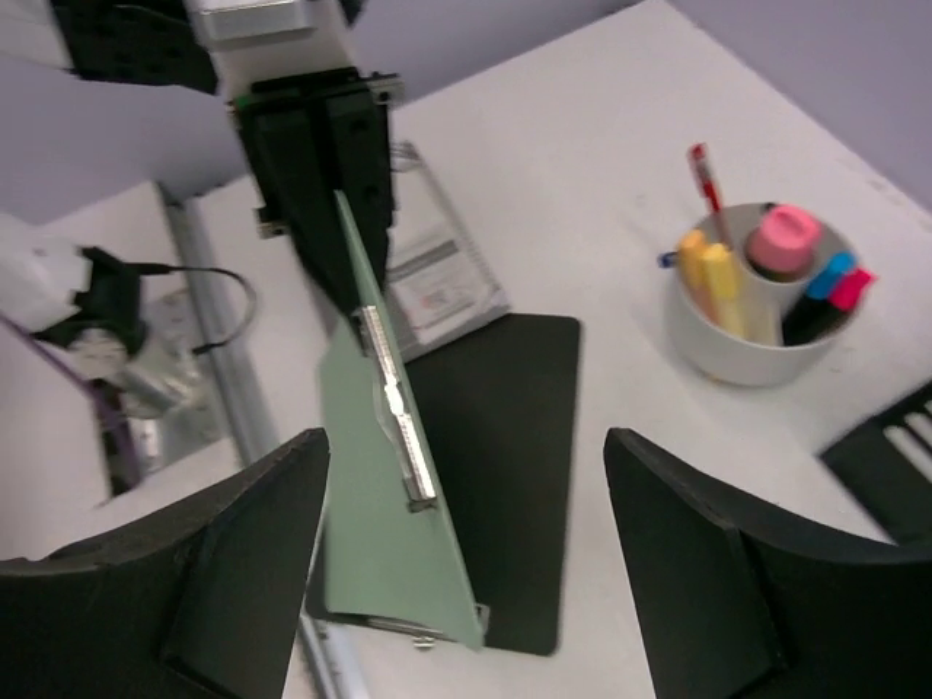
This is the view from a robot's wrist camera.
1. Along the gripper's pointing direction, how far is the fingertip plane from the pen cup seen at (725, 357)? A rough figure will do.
Looks like 23 cm.
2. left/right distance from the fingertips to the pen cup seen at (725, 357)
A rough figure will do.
Best guess: 21 cm right.
